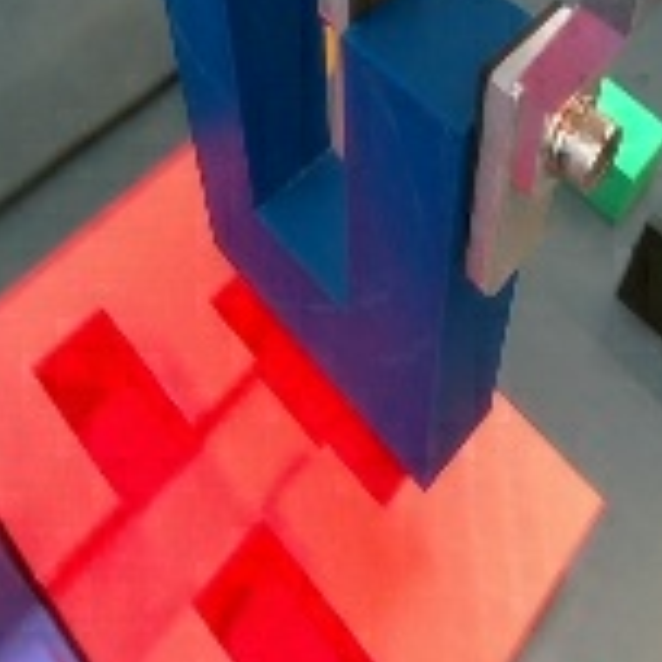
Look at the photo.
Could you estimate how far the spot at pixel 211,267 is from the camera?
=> 12.4 inches.
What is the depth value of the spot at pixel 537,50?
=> 4.6 inches.
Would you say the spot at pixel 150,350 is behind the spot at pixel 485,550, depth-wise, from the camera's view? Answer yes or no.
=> Yes.
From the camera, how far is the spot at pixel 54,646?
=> 10.0 inches.
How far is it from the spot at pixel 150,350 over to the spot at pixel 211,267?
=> 1.6 inches.
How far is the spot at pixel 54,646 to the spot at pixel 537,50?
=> 9.0 inches.
